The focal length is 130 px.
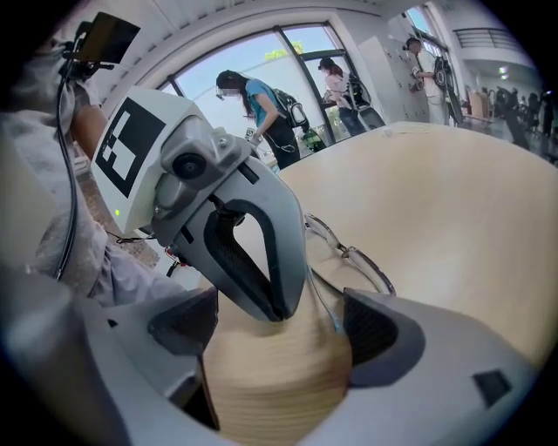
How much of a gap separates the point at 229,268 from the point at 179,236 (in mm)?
58

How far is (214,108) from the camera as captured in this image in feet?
4.564

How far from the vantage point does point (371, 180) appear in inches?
8.30

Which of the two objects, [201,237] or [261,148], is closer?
[201,237]

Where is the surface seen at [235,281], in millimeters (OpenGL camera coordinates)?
(-37, -50, -108)

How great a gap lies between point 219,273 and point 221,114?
7.292 ft

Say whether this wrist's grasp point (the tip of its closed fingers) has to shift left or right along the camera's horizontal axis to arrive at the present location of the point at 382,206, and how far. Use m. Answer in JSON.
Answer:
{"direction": "right", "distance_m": 0.157}

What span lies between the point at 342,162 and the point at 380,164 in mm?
109

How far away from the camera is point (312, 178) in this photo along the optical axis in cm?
33.1

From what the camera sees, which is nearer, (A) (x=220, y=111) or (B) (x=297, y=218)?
(B) (x=297, y=218)

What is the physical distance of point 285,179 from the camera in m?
0.417

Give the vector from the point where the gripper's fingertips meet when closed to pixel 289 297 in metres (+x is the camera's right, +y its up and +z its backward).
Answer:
(0.017, -0.012, -0.001)

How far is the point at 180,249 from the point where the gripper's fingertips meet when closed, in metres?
0.091

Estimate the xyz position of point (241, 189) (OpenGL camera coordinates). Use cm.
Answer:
(-2.9, 2.8, -10.1)

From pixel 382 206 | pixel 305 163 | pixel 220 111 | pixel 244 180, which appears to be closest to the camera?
pixel 244 180

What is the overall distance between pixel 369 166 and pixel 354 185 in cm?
8.6

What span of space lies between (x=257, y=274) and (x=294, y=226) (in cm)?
6.0

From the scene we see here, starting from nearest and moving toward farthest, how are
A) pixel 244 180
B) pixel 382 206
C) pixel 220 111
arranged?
pixel 244 180 < pixel 382 206 < pixel 220 111

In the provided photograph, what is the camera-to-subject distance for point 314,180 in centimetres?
31.6

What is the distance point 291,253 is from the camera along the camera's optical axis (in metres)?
0.105

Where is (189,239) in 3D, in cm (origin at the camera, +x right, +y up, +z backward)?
(-8.0, -1.3, -10.7)

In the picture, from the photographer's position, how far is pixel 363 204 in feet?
0.597

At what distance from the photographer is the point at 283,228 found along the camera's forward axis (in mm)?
103

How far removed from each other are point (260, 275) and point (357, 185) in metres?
0.228

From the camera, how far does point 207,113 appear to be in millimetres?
1404
